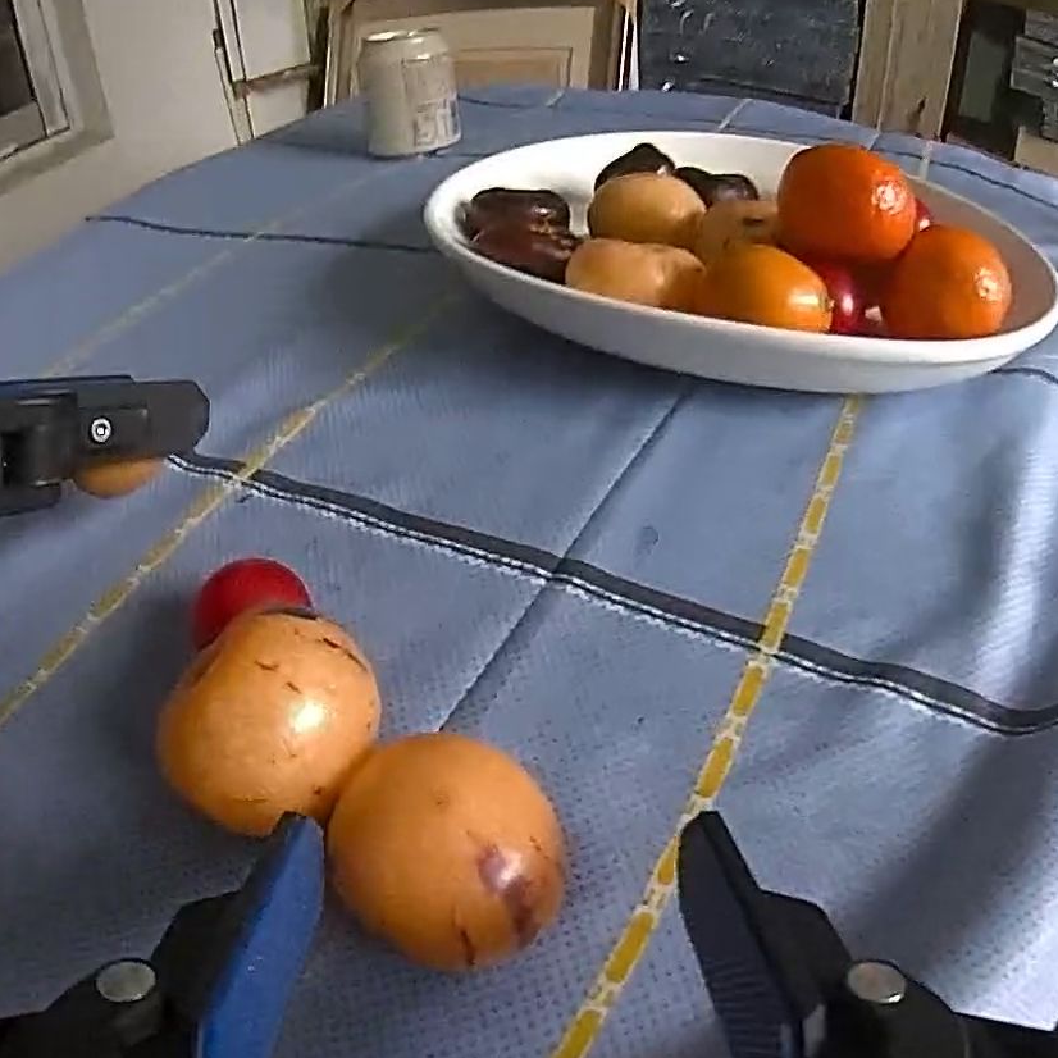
Making a two-panel strip of the small red fruit near (242, 585) and the orange-yellow fruit near (442, 840) arranged as they are in the photo, which panel goes on the right, the orange-yellow fruit near (442, 840) or the small red fruit near (242, 585)? the orange-yellow fruit
With y measured downward from the top of the image, whose center has the higher y number, the small red fruit near (242, 585) or the orange-yellow fruit near (442, 840)? the orange-yellow fruit
Copying the photo's arrangement of the orange-yellow fruit near (442, 840) and the small red fruit near (242, 585) onto a shelf, which side would the small red fruit near (242, 585) occupy, right or left? left
